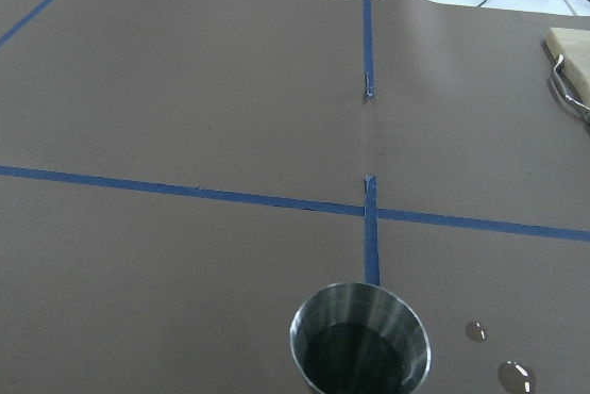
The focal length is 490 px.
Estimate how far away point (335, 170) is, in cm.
40.7
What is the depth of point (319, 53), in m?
0.549
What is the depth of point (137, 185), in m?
0.384
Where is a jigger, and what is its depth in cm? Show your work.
Location: (359, 343)
Edge pixels: (301, 374), (420, 322)
Size in pixels = sqrt((420 - 301)**2 + (374 - 322)**2) = 130 px
True size ~ 5.0 cm
Depth = focal length * true size / size in pixels = 490 * 5.0 / 130 = 18.8 cm
